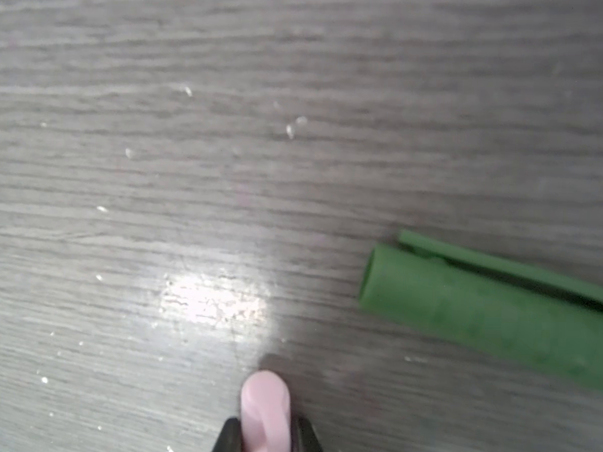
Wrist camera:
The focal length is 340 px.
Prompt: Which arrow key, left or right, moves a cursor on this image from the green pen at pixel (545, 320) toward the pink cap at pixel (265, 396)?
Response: Left.

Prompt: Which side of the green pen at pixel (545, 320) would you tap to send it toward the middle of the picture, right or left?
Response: Right.

